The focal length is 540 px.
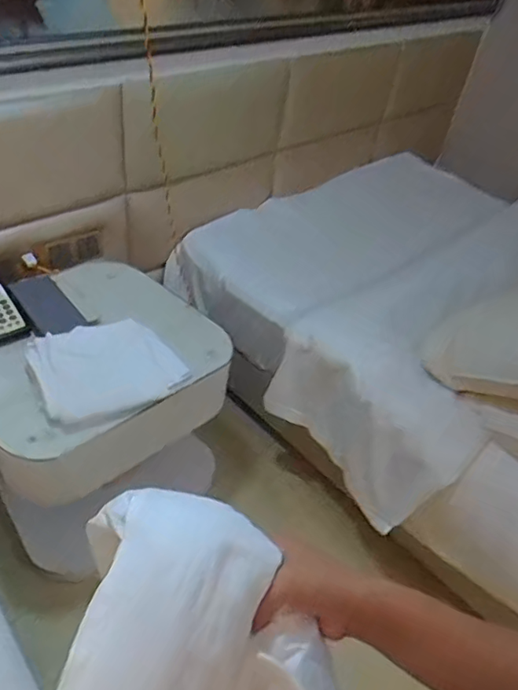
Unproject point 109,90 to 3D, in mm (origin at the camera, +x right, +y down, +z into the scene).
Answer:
(-415, -704, 1477)

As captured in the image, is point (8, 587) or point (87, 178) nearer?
point (8, 587)

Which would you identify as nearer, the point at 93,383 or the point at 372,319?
the point at 93,383

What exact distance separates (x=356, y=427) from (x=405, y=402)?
0.14 m

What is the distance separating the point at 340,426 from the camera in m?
1.46

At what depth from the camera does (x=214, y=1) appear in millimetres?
1601

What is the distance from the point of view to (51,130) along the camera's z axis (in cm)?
153.2

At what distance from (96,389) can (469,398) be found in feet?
2.85

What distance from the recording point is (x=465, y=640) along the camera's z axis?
437mm

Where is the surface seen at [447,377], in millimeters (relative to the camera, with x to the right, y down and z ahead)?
(454, 80, 1325)

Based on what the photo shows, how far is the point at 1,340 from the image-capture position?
1.27 metres

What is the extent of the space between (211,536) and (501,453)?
98.9 centimetres

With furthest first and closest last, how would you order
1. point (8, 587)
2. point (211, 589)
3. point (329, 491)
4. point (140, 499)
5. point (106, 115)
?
point (329, 491)
point (106, 115)
point (8, 587)
point (140, 499)
point (211, 589)

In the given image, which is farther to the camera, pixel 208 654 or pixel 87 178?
pixel 87 178

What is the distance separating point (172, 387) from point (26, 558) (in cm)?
65.5

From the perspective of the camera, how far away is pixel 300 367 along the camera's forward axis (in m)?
1.45

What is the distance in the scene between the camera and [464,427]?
1303 millimetres

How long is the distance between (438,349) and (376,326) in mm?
211

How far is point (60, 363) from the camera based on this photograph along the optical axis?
1188mm

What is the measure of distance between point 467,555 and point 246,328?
88.7cm

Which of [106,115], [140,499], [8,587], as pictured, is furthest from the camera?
[106,115]

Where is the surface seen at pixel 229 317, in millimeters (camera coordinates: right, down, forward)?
(-98, -86, 1733)

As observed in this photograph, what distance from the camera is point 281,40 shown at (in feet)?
6.00
